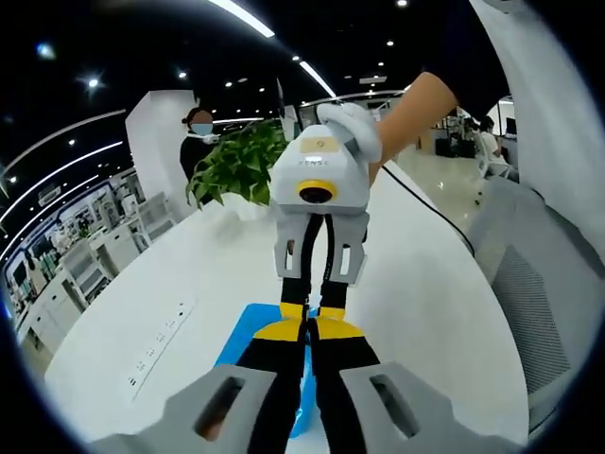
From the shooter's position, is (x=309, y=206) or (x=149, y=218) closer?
(x=309, y=206)

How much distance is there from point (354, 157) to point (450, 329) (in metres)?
0.256

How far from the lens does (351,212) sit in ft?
0.534

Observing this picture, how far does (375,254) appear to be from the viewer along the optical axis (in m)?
0.385

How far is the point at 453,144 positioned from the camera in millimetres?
3917

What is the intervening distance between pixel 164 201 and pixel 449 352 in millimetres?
2799

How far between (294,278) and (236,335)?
14.2 centimetres

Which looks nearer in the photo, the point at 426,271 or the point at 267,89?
the point at 426,271

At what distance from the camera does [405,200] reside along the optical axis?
0.579 m

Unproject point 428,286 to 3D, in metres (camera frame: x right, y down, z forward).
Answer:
(0.200, 0.096, 0.274)

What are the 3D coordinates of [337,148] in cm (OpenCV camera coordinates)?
(2.0, -5.0, 11.8)

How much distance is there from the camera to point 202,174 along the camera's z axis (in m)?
0.571

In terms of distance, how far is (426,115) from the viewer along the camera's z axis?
18.9 centimetres

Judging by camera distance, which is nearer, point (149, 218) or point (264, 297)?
point (264, 297)

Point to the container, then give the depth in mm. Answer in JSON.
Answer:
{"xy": [244, 331], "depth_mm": 239}

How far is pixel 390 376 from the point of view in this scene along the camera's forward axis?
47 millimetres

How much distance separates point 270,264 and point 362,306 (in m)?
0.234

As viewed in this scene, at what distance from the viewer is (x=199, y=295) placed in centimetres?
38.0
